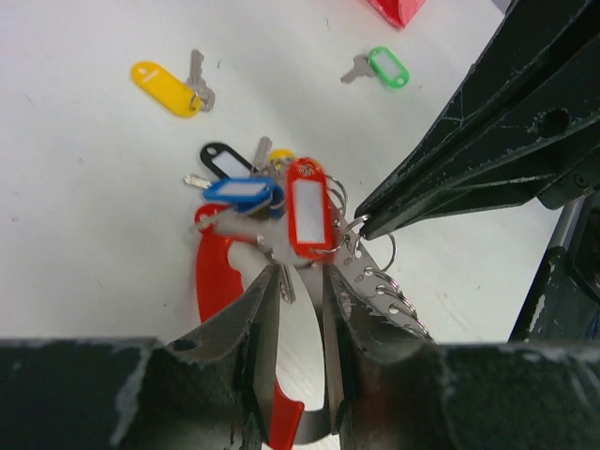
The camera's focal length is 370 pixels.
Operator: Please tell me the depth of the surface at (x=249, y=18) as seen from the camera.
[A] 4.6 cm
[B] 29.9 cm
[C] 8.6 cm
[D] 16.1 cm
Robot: B
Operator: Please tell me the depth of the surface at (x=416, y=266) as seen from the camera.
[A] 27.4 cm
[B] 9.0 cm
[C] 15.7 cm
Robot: A
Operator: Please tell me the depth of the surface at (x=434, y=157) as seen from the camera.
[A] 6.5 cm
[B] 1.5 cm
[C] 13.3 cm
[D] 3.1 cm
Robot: C
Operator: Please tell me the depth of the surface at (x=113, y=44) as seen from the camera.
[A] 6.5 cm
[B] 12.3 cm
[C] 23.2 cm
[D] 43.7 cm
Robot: C
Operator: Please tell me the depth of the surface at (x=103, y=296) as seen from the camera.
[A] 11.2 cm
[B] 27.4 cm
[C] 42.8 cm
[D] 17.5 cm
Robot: D
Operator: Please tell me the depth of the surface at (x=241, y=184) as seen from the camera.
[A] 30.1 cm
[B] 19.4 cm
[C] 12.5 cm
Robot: B
